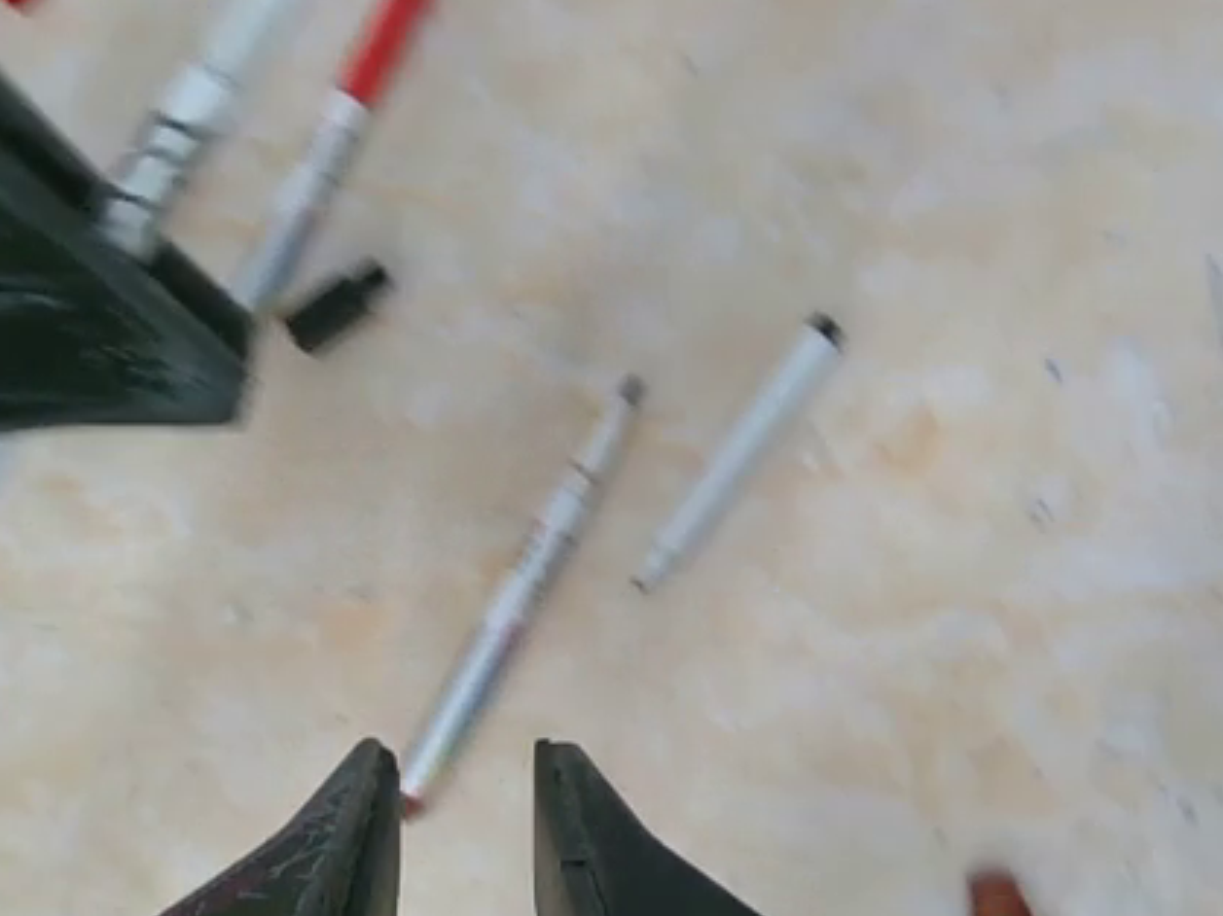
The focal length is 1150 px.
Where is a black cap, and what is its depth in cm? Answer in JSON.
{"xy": [340, 301], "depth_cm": 33.4}
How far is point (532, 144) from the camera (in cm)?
33.3
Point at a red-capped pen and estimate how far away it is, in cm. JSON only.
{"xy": [372, 65], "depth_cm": 34.4}
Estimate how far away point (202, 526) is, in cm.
35.2
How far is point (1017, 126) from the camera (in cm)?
29.1
